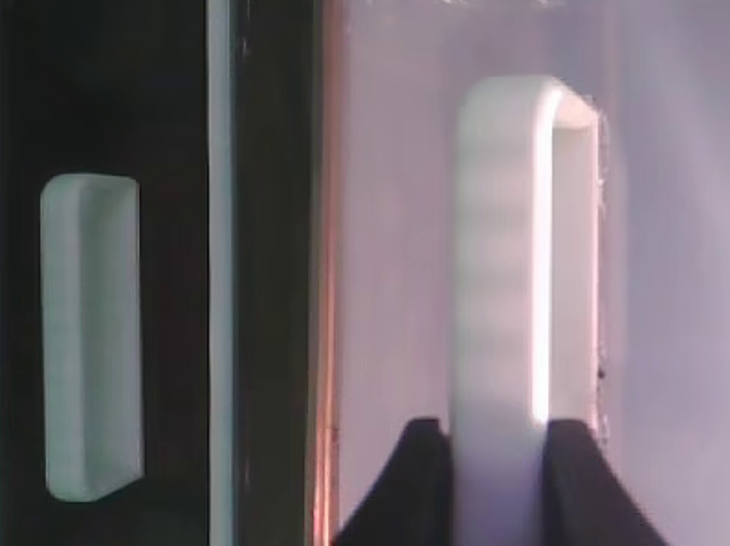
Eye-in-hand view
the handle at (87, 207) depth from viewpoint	0.273 meters
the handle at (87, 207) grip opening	0.030 meters
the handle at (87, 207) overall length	0.097 meters
